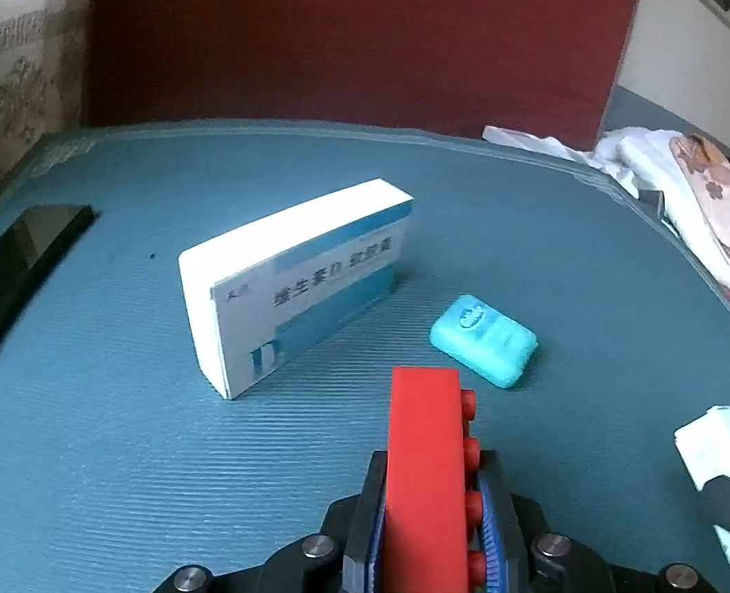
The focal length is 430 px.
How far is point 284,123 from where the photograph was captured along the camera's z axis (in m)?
0.446

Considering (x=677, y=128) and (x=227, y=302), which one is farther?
(x=677, y=128)

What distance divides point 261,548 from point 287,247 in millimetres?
107

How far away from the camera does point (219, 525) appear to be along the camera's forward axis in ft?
0.433

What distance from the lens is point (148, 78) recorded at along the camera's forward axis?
88.7cm

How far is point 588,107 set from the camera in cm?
134.3

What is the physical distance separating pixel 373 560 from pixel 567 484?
13.0 cm

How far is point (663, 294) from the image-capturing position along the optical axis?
1.012 feet

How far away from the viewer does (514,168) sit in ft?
1.503

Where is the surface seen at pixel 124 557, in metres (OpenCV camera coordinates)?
(-0.091, 0.087, 0.114)

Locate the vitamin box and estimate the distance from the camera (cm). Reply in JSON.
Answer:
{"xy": [297, 288], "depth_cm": 17.0}

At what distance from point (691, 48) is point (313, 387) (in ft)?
8.008

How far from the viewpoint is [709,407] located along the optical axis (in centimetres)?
20.9

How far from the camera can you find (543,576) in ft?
0.207

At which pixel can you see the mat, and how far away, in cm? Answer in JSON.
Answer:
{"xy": [89, 483], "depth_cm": 13.3}

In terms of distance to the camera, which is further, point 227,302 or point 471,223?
point 471,223

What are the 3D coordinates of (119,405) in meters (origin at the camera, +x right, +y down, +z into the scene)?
(-0.110, 0.043, 0.162)

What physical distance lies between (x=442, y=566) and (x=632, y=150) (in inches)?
66.12

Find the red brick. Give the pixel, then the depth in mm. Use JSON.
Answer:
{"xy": [427, 483], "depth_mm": 91}

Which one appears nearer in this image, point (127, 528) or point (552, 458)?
point (127, 528)
